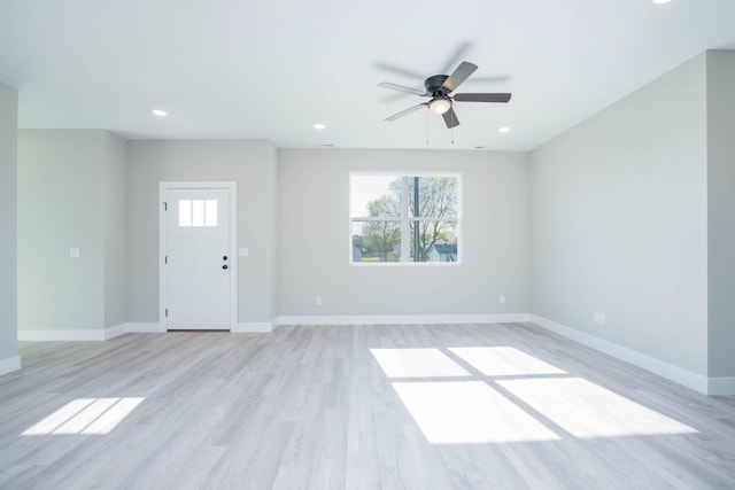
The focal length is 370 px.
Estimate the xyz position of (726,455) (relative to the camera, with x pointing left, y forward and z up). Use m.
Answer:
(-1.97, 2.04, -1.15)

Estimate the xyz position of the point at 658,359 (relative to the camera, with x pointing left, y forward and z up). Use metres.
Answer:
(-2.64, 3.37, -1.04)

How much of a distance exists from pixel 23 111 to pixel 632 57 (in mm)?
6044

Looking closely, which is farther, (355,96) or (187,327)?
(187,327)

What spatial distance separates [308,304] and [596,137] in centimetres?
434

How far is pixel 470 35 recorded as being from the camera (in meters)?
2.70

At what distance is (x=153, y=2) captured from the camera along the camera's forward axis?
234 cm

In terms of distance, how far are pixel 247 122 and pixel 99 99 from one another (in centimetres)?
147

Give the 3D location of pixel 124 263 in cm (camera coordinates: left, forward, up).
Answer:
(338, 518, -26)

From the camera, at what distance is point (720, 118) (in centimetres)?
294

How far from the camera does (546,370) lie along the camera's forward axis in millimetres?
3502

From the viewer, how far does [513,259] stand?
5.84 meters

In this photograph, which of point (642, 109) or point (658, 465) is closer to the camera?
point (658, 465)

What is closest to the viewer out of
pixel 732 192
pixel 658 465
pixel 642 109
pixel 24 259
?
pixel 658 465

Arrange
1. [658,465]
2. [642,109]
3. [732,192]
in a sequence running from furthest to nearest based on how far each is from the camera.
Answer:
[642,109] → [732,192] → [658,465]

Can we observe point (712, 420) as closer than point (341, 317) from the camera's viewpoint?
Yes

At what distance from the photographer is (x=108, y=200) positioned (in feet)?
15.9

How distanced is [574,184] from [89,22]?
16.6 feet

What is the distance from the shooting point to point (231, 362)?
379cm

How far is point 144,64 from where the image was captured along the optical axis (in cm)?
312

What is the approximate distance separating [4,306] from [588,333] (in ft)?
19.8

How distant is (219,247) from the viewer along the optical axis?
5262mm

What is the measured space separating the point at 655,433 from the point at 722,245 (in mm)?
1668
